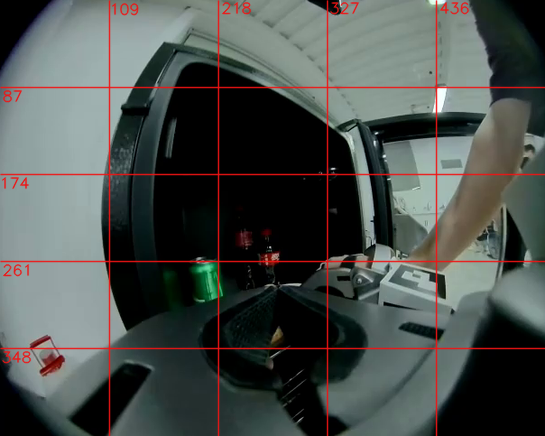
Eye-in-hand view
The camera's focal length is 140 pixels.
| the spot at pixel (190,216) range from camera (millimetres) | 355 |
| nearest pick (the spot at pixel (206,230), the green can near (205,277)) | green can near (205,277) |
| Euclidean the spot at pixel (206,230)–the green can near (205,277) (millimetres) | 177 |
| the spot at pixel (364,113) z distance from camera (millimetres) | 2271 |
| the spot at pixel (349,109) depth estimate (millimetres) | 2171 |
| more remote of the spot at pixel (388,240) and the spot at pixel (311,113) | spot at pixel (388,240) |
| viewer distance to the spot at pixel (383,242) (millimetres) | 218 |
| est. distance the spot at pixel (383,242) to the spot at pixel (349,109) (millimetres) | 3372 |
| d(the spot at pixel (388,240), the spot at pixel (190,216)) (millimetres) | 481 |
